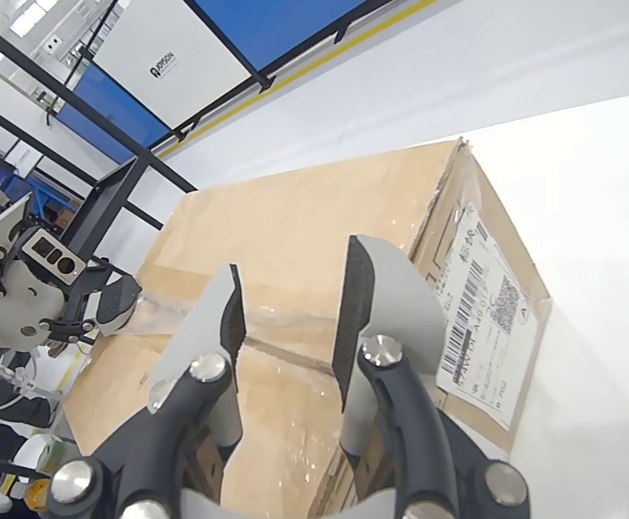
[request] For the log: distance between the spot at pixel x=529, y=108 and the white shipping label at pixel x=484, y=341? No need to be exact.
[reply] 118 cm
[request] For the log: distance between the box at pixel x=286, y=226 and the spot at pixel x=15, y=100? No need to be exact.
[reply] 377 cm
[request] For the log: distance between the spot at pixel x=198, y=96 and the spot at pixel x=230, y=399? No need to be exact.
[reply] 308 cm
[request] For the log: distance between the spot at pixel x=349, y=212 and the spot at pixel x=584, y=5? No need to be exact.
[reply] 157 cm
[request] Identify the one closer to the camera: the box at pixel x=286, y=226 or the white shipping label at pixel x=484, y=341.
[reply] the white shipping label
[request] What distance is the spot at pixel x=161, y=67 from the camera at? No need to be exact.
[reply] 262 cm
